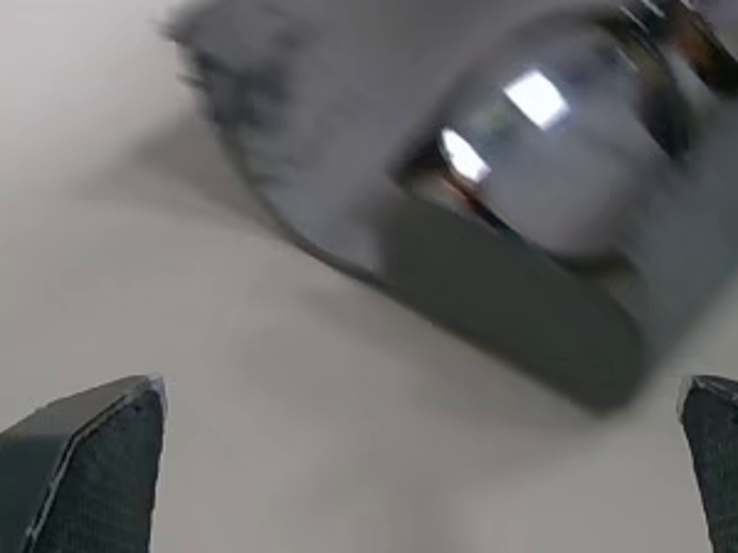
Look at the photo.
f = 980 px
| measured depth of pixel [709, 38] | 0.214 meters |
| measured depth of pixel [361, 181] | 0.211 meters |
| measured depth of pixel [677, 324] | 0.168 meters |
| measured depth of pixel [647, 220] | 0.165 meters |
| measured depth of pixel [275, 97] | 0.208 meters |
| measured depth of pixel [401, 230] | 0.179 meters |
